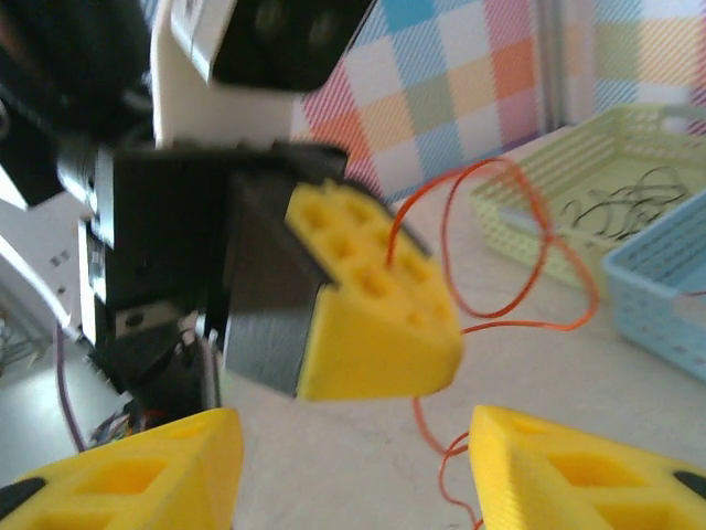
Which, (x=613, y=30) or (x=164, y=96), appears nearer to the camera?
(x=164, y=96)

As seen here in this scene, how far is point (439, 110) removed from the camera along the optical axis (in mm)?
778

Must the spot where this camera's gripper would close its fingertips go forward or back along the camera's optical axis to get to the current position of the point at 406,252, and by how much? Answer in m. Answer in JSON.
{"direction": "forward", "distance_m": 0.036}

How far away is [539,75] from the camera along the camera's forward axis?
803mm

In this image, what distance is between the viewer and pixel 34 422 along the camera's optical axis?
0.560 metres

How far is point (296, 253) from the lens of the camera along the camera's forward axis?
0.338 feet

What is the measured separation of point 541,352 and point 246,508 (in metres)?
0.299

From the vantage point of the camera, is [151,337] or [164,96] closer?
[164,96]

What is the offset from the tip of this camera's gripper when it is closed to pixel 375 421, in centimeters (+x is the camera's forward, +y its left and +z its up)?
(31.0, -2.4, -10.9)

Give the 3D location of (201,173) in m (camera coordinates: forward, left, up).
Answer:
(0.117, 0.040, 0.025)

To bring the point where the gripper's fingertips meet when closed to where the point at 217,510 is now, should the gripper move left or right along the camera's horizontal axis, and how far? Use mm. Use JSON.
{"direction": "left", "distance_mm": 26}

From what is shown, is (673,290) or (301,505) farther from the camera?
(301,505)

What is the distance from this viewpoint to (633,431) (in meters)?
0.322

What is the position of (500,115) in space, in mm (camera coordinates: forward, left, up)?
(819, -289, 287)

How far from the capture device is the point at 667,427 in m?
0.316

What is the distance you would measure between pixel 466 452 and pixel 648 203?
0.399 metres

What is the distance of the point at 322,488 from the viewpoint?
0.363m

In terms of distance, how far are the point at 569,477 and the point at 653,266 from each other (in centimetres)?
40.0

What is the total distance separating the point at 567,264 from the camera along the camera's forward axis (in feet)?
1.453

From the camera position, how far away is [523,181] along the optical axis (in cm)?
55.2

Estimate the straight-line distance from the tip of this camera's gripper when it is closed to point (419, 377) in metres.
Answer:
0.024

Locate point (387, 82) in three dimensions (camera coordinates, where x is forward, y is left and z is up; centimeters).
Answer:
(72.6, -6.7, 31.0)

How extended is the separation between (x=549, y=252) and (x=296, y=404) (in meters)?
0.310

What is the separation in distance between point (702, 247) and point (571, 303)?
0.127 metres

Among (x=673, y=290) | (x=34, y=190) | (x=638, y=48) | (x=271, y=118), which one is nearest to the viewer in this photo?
(x=271, y=118)

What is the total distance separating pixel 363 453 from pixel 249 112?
325 millimetres

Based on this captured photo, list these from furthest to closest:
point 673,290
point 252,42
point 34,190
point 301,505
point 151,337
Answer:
point 151,337 > point 301,505 > point 673,290 > point 34,190 > point 252,42
